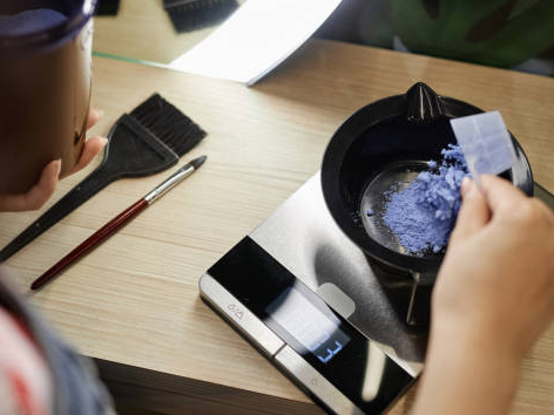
Checking the hair tint brush at pixel (122,160) against the white plastic spatula, the one with less depth is the white plastic spatula.
Relative to the camera, the black mixing bowl sits at a depth of 69 cm.
The distance from the camera to the spot at pixel (501,344) comes out to 53 cm.
The depth of the spot at pixel (176,76) is 78 cm.
